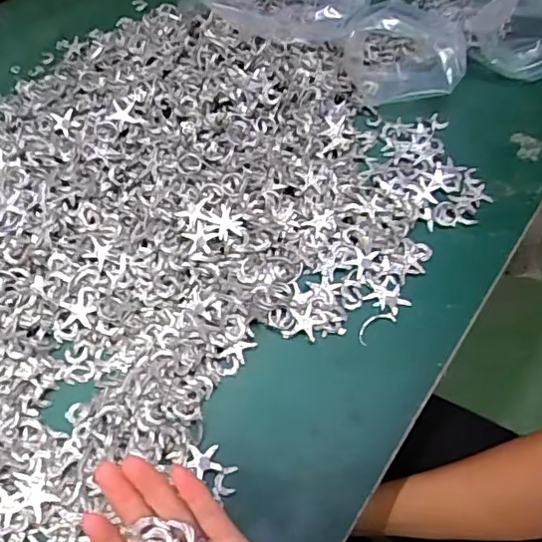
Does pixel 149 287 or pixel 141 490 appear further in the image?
pixel 149 287

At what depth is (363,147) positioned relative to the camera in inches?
21.70

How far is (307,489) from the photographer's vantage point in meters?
0.387

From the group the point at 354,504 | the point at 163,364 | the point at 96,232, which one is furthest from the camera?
the point at 96,232

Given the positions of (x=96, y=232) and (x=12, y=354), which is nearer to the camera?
(x=12, y=354)

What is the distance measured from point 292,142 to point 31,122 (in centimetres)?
24.3

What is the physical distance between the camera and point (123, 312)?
44.7cm

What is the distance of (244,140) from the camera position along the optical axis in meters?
0.508

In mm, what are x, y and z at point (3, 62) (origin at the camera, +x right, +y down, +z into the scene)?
(-299, -233, 633)

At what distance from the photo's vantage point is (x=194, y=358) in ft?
1.399

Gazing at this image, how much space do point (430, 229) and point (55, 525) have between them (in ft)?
1.198

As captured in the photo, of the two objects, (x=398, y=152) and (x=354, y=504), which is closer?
(x=354, y=504)

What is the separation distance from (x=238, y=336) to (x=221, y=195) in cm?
12.4

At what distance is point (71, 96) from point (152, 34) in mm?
106

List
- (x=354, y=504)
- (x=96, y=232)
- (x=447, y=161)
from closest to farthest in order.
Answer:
(x=354, y=504) < (x=96, y=232) < (x=447, y=161)

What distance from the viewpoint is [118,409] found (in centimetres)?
40.3

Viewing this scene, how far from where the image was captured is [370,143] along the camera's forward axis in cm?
55.4

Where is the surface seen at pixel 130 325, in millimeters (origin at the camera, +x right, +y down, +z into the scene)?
(-109, 42, 442)

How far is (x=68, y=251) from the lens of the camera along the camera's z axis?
0.461m

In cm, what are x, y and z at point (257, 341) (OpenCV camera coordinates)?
(-1.1, 5.4, 44.1)

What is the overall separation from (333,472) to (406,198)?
0.244 metres

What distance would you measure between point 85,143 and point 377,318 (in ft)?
0.965

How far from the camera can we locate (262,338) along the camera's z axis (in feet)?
1.451
